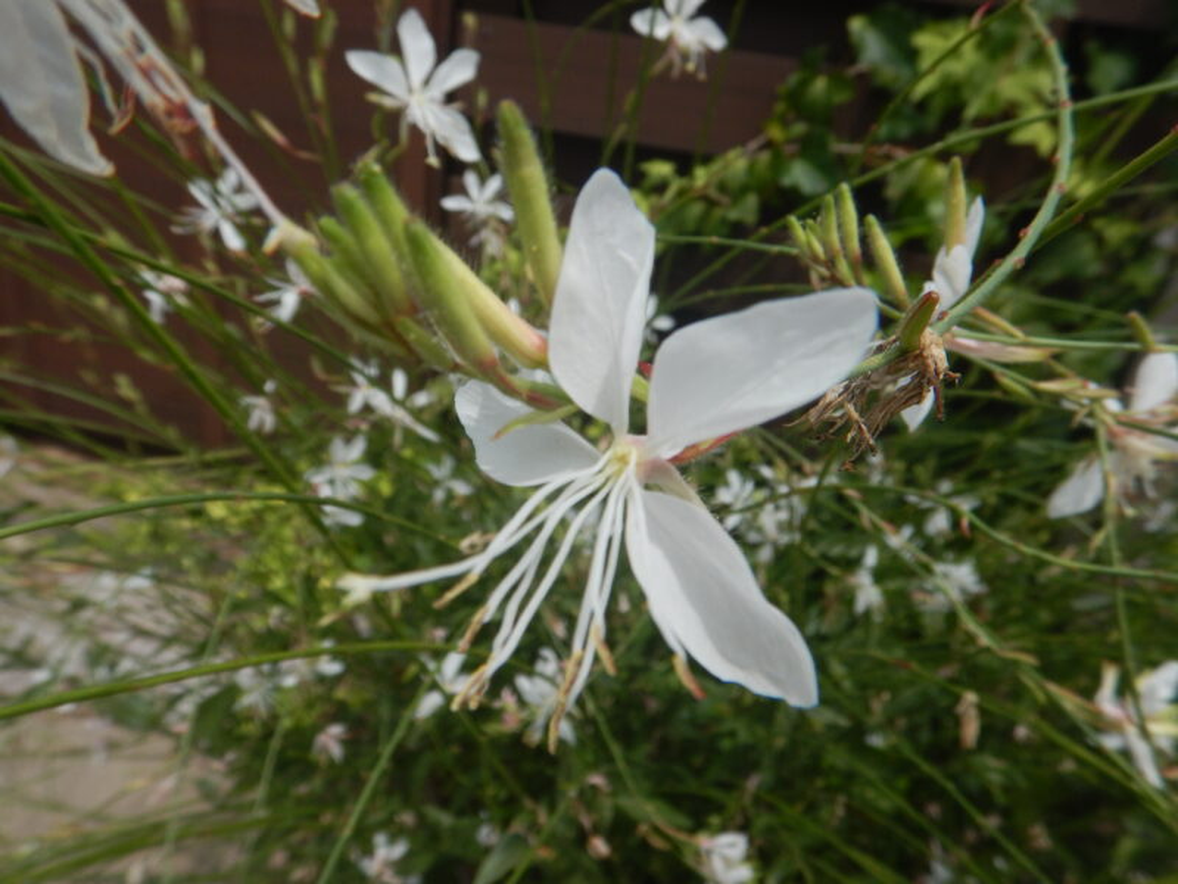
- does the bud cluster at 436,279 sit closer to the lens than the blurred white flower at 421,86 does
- Yep.
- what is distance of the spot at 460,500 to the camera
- About 0.213 meters.
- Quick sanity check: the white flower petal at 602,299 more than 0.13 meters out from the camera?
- Nope.
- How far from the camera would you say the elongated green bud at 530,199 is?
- About 0.080 meters.
